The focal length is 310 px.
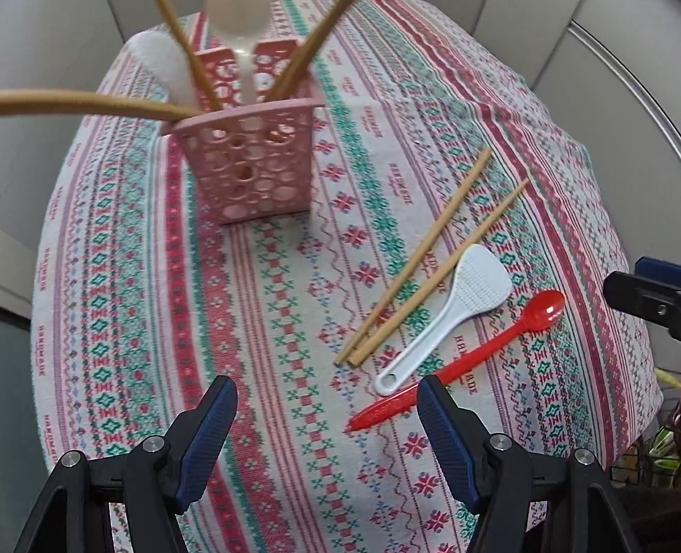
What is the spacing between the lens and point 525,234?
0.235 m

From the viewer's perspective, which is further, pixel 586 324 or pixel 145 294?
pixel 586 324

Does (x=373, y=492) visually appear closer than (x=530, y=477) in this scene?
No

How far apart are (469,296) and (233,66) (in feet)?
0.706

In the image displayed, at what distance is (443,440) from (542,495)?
3.8 centimetres

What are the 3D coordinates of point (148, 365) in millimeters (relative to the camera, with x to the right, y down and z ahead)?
(-126, 57, 170)

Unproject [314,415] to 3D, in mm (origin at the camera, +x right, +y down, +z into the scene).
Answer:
(-15, 82, 172)

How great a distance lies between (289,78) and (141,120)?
0.766 ft

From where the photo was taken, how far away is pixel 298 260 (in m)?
0.206

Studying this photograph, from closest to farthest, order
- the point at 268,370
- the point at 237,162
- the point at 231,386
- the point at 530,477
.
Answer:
the point at 530,477 → the point at 231,386 → the point at 237,162 → the point at 268,370

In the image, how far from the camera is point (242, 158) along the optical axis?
15.3 centimetres

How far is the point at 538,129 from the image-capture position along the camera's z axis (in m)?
0.292

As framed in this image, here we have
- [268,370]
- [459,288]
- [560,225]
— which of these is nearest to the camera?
[268,370]

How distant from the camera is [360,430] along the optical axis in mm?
171

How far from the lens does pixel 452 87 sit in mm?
306

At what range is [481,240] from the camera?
228 mm

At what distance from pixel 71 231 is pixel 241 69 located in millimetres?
203

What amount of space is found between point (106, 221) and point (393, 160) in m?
0.244

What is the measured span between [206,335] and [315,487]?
11.6cm

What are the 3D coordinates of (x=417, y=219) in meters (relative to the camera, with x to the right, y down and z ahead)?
(0.057, -0.043, 0.226)

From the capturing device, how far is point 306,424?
0.169 metres

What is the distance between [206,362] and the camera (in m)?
0.175

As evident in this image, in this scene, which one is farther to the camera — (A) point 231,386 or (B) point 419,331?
(B) point 419,331
